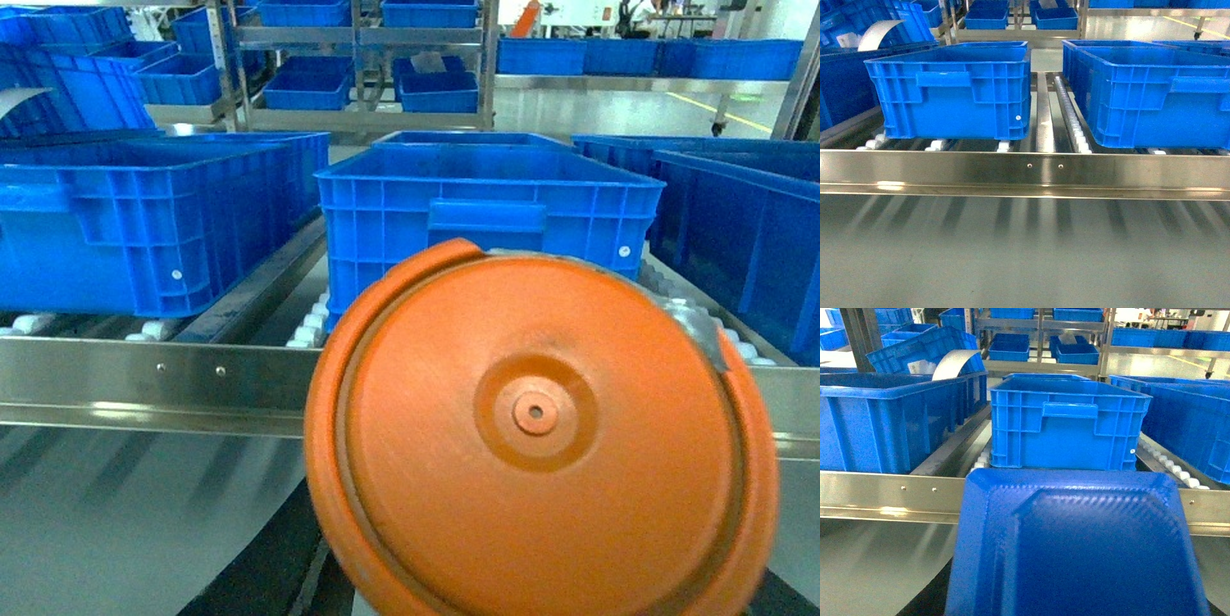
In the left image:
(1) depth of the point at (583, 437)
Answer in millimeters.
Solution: 71
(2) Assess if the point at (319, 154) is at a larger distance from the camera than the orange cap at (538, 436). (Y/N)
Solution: Y
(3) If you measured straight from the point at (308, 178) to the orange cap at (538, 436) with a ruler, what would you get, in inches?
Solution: 43.4
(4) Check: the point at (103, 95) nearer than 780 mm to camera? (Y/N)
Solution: N
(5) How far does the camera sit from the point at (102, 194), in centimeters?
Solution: 50.0
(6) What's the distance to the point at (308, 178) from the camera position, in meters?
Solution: 1.096
